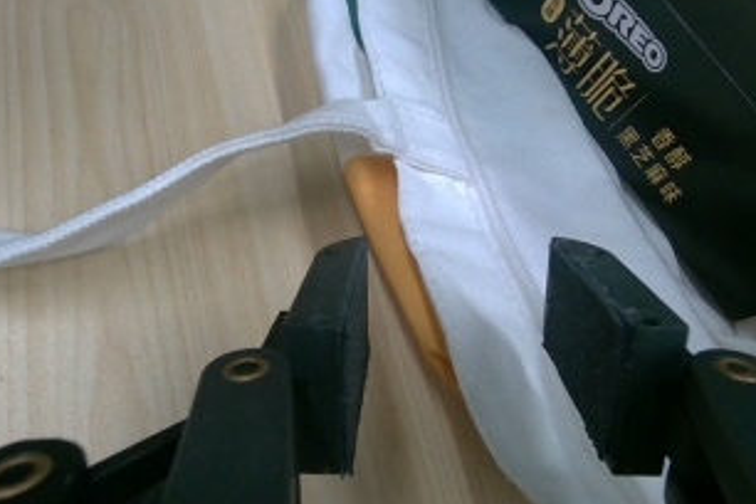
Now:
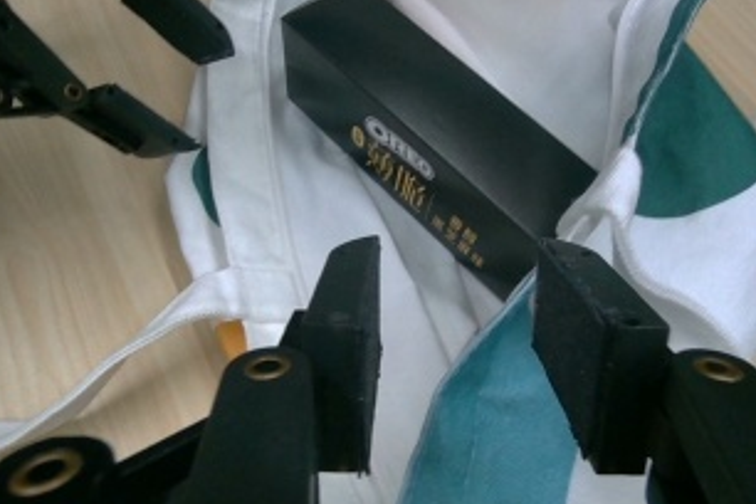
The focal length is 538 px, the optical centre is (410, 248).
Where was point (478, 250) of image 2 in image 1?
[678, 180]
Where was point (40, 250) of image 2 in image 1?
[115, 12]
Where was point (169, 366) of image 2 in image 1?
[257, 209]
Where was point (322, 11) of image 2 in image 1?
out of view
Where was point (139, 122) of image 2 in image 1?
out of view
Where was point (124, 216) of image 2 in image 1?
[232, 9]
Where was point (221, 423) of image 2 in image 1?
on the gripper
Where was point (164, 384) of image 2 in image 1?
[247, 229]
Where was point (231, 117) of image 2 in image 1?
out of view
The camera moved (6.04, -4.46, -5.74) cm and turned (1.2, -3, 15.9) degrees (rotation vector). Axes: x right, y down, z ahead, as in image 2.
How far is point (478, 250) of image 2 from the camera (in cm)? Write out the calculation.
Same point in image 1: (678, 180)
Lens distortion: small
Without the rotation = (678, 180) rotated by (-1.2, 3, -15.9) degrees = (684, 113)
Disparity in x = 684 - 478 = 206 px
Pixels from centre = 684 - 410 = 274 px
Depth = (focal length * move right - pixels from centre * move ahead) / disparity = (538 * 6.04 - 274 * (-5.74)) / 206 = (3249.52 - (-1572.76)) / 206 = 4822.28 / 206 = 23.4 cm
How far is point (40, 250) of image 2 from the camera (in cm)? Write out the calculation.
Same point in image 1: (115, 12)
Lens distortion: small
Without the rotation = (115, 12) rotated by (-1.2, 3, -15.9) degrees = (103, 114)
Disparity in y = 114 - 250 = -136 px
Pixels from centre = 114 - 248 = -134 px
Depth = (focal length * move down - pixels from centre * move ahead) / disparity = (538 * (-4.46) - (-134) * (-5.74)) / (-136) = (-2399.48 - 769.16) / (-136) = -3168.64 / (-136) = 23.3 cm
